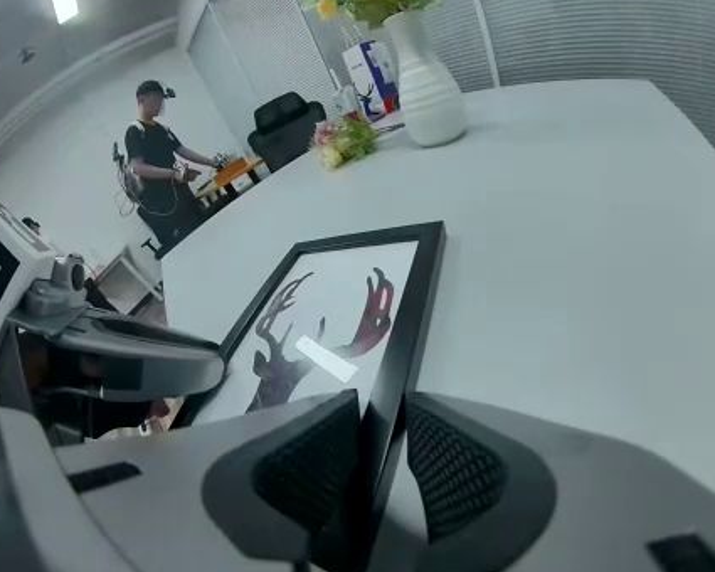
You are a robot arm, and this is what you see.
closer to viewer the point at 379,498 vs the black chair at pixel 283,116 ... the point at 379,498
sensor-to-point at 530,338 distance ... 107 mm
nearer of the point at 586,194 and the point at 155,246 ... the point at 586,194
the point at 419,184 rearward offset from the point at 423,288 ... 132 mm
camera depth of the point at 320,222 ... 313 mm
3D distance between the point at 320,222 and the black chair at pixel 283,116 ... 1519 mm
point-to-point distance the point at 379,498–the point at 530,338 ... 104 mm
